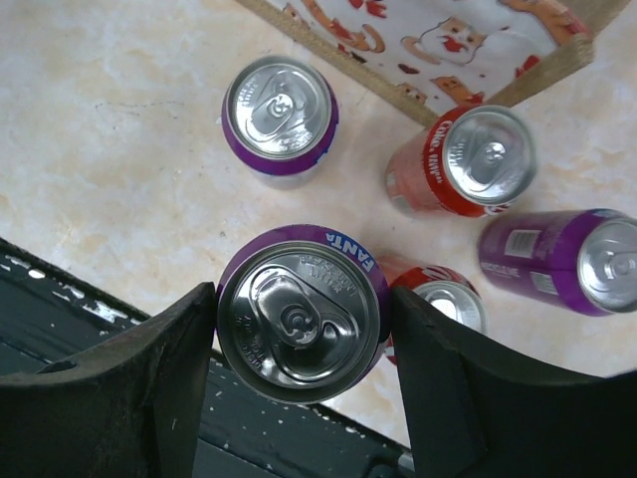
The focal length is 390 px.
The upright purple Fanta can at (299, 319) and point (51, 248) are 27 centimeters apart.
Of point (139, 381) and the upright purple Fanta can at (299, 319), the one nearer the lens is point (139, 381).
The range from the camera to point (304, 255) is 13 centimeters.
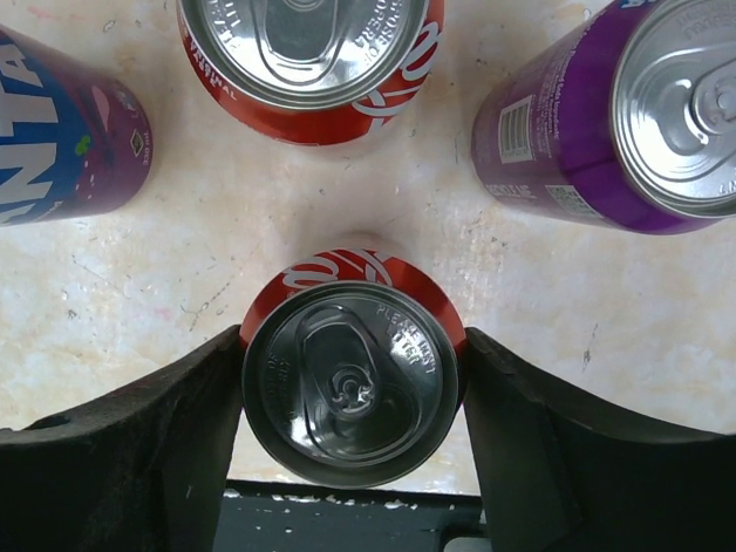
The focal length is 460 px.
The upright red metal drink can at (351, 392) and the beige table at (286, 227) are 12 centimeters apart.
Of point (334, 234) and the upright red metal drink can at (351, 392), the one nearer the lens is the upright red metal drink can at (351, 392).
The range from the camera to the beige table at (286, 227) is 22 centimeters.
